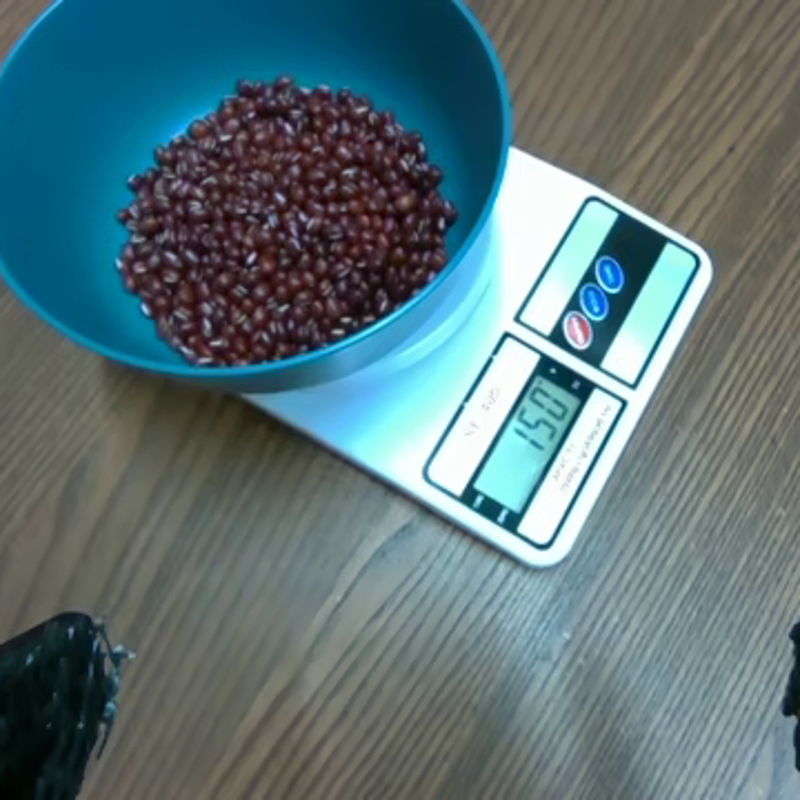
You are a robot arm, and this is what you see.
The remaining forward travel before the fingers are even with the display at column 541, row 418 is 0.18 m.
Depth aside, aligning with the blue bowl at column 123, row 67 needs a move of 0.12 m left and 0.07 m up.
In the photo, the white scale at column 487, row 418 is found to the right of the gripper.
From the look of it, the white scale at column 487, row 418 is 0.28 m from the camera.
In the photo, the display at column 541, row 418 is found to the right of the gripper.
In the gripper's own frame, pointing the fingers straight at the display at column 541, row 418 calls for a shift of 0.03 m right and 0.06 m down.
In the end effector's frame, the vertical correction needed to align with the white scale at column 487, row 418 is 0.06 m down.
